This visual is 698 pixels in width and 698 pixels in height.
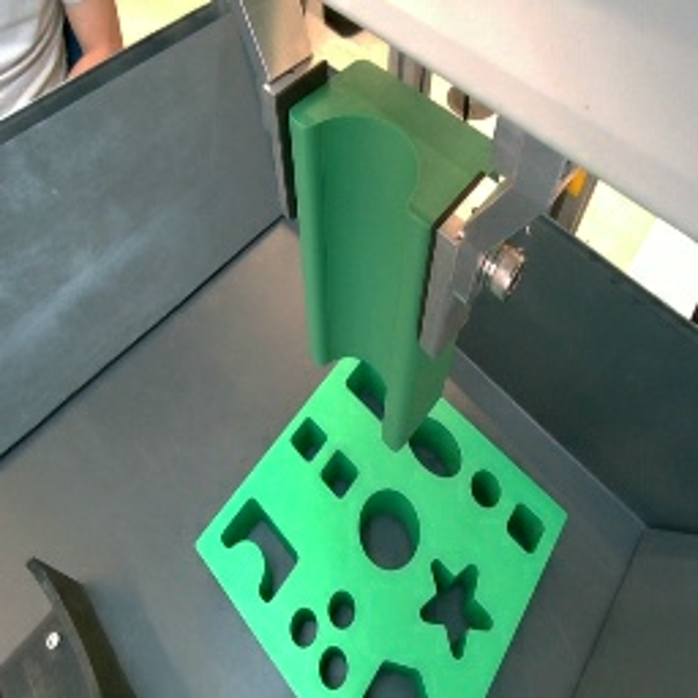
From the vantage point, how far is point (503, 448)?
0.452 meters

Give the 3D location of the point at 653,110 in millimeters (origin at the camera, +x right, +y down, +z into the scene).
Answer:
(45, -26, 61)

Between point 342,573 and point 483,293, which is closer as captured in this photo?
point 342,573

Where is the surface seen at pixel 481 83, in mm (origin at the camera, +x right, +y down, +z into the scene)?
(26, -37, 77)

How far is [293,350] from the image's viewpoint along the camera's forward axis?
20.10 inches

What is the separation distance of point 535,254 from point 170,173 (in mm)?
431

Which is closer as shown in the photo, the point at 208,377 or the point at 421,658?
the point at 421,658

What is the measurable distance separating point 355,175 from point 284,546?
0.326 meters

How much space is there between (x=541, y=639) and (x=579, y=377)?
182 mm

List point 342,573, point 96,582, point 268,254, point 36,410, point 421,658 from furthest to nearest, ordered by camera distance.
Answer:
point 268,254 > point 36,410 > point 96,582 > point 342,573 > point 421,658

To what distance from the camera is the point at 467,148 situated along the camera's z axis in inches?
4.76

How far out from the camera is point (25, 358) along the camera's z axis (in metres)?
0.462

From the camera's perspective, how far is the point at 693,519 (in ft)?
1.226

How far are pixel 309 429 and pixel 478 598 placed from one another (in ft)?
0.626

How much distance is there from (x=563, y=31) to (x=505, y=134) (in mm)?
27

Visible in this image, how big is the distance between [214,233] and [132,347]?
15.0cm

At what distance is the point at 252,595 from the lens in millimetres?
348

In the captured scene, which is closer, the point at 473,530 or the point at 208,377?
the point at 473,530

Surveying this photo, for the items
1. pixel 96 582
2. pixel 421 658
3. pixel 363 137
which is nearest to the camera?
pixel 363 137

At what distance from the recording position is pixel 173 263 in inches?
21.02

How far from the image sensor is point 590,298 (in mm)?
359

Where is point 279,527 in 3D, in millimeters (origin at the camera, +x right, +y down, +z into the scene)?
(-54, 117, 372)

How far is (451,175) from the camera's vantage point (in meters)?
0.116
